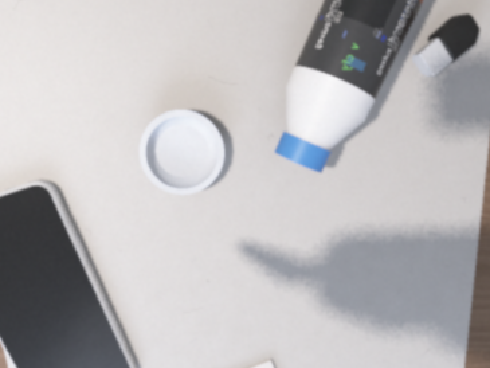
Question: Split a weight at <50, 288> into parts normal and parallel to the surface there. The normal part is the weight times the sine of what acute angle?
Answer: 90 deg

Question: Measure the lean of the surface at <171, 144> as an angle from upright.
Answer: 90 deg

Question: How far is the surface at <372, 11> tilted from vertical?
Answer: 79 deg

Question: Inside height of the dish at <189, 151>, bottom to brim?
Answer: 0.4 inches

